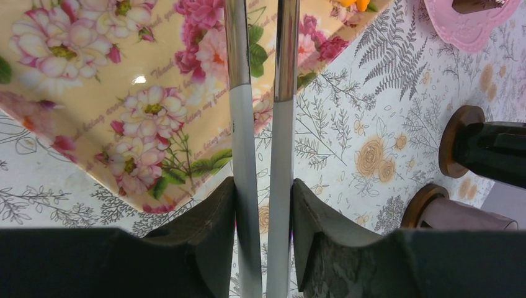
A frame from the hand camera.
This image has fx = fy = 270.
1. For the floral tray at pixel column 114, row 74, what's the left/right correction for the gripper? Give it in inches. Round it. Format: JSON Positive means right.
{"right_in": -3}
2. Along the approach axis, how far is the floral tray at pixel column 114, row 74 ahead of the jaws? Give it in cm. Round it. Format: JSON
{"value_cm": 5}
